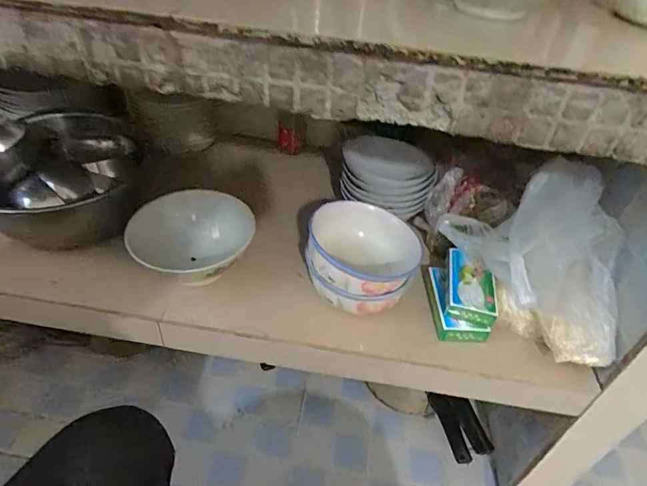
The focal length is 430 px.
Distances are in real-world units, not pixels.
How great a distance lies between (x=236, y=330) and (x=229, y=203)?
186 mm

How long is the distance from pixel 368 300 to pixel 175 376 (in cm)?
54.3

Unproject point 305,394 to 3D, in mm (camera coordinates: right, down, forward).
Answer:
(-39, 323, 913)

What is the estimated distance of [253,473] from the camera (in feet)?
2.672

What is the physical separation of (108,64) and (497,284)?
543 millimetres

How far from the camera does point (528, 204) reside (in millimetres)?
575

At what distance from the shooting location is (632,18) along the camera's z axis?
1.441 ft

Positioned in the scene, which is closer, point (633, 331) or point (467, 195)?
point (633, 331)

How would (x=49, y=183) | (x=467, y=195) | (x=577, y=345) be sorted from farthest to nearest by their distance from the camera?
(x=467, y=195) > (x=49, y=183) > (x=577, y=345)

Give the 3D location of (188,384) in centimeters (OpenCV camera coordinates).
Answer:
(-28.1, 29.4, 89.4)

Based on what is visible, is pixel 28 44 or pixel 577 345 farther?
pixel 577 345

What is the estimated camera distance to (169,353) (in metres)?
0.919

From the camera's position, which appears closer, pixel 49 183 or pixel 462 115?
pixel 462 115

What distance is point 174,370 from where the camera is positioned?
2.976ft

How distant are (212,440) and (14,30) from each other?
2.429 ft

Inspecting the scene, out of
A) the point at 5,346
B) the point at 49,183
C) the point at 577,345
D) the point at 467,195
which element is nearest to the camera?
the point at 577,345

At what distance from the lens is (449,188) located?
710 millimetres

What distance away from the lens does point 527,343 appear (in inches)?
23.64

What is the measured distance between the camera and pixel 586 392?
0.569 m

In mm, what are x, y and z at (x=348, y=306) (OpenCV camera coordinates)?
(33, 85, 572)

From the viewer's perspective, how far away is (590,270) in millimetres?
558

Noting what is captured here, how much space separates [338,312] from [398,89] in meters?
0.385

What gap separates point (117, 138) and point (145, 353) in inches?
18.44
